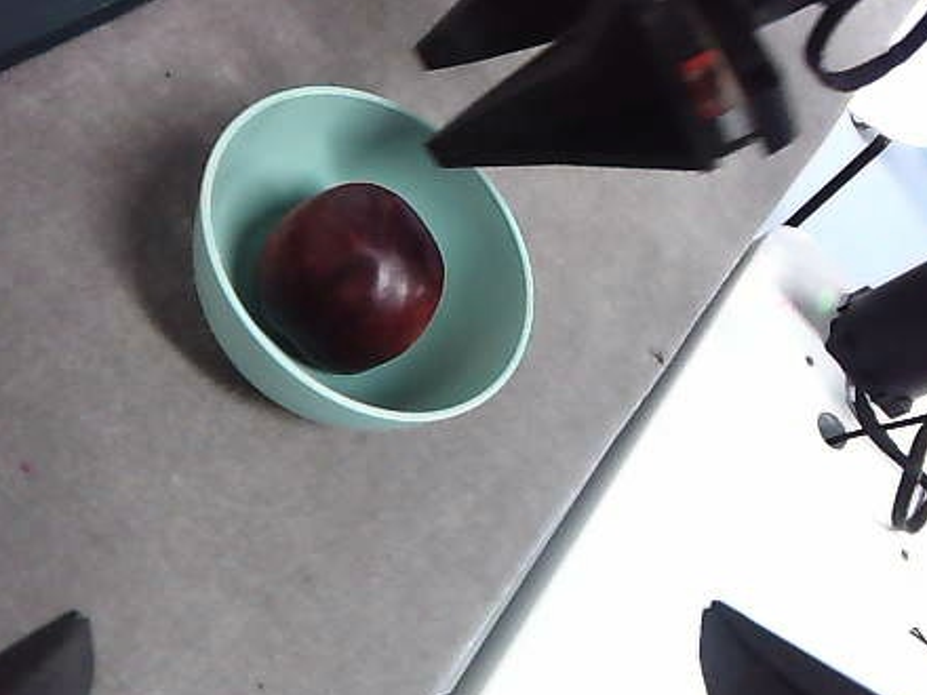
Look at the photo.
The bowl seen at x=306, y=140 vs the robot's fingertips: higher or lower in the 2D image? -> Higher
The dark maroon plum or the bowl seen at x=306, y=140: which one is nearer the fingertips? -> The dark maroon plum
